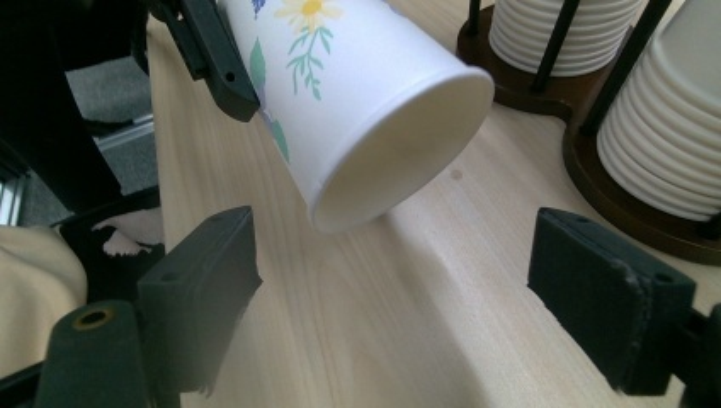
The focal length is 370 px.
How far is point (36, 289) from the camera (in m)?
0.207
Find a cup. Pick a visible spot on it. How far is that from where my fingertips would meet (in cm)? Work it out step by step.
Where the fingertips would meet: pixel (388, 232), depth: about 11.2 cm
Cup: pixel (376, 104), depth: about 8.7 cm
Ahead = object depth - fingertip depth = 8.7 - 11.2 = -2.5 cm
Right of the fingertips: about -0.5 cm
Down from the fingertips: about -3.2 cm
Distance = sqrt(ahead^2 + right^2 + down^2) = sqrt((-2.5)^2 + (-0.5)^2 + (-3.2)^2) = 4.1 cm
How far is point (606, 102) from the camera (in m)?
0.164
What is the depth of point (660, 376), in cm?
6.7
